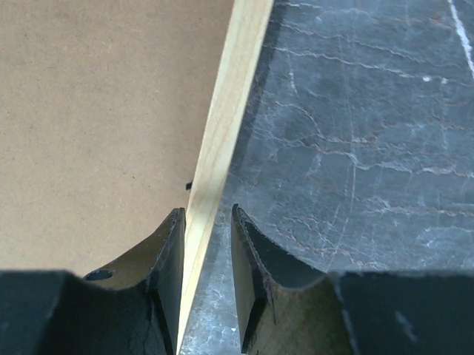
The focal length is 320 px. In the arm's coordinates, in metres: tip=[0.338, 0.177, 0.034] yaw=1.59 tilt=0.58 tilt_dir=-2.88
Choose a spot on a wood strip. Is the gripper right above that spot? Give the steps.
Wood strip: pixel (244, 66)
Going straight down, the gripper lands at: (212, 203)
Offset right in the picture ≈ 0.013 m
Offset up in the picture ≈ 0.066 m
Picture right, in the arm's axes = (cos(yaw), sin(yaw)) = (cos(1.59), sin(1.59)) = (-0.019, 1.000)
Picture up, in the arm's axes = (-sin(yaw), cos(yaw)) = (-1.000, -0.019)
Move = offset right × picture right + offset up × picture up = 0.013 × (-0.019, 1.000) + 0.066 × (-1.000, -0.019) = (-0.066, 0.012) m
New position = tip + move = (0.338, 0.177) + (-0.066, 0.012) = (0.272, 0.189) m
Distance to move = √((-0.066)² + 0.012²) = 0.067 m
Lined up (within 0.02 m)? 0.067 ≥ 0.02, so no
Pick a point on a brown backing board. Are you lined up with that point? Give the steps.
Brown backing board: pixel (55, 89)
Going straight down, the gripper lands at: (212, 203)
Offset right in the picture ≈ -0.082 m
Offset up in the picture ≈ 0.056 m
Picture right, in the arm's axes = (cos(yaw), sin(yaw)) = (cos(1.59), sin(1.59)) = (-0.019, 1.000)
Picture up, in the arm's axes = (-sin(yaw), cos(yaw)) = (-1.000, -0.019)
Move = offset right × picture right + offset up × picture up = -0.082 × (-0.019, 1.000) + 0.056 × (-1.000, -0.019) = (-0.054, -0.083) m
New position = tip + move = (0.338, 0.177) + (-0.054, -0.083) = (0.284, 0.094) m
Distance to move = √((-0.054)² + (-0.083)²) = 0.099 m
Lined up (within 0.02 m)? 0.099 ≥ 0.02, so no
